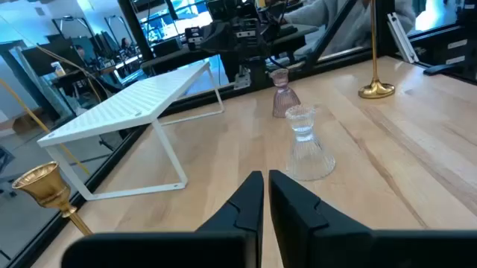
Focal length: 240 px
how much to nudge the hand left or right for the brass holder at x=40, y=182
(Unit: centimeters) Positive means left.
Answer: 16.4
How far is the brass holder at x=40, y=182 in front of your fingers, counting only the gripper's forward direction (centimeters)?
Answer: 6.4
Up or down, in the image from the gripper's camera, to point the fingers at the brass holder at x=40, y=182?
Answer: down
